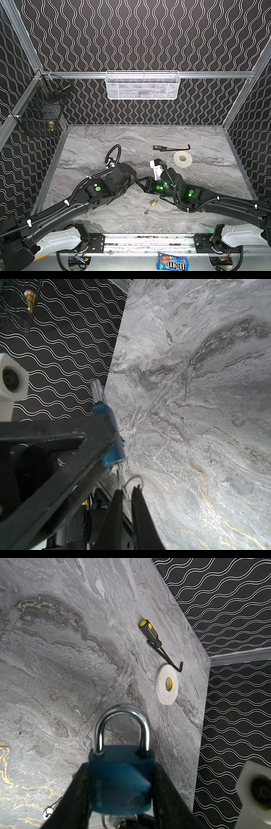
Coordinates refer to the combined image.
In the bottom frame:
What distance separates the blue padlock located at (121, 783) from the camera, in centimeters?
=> 8.2
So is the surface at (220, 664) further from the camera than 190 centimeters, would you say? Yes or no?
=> no
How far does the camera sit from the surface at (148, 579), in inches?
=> 16.9
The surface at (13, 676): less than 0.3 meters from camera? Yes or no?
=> yes
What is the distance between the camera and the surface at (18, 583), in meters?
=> 0.202
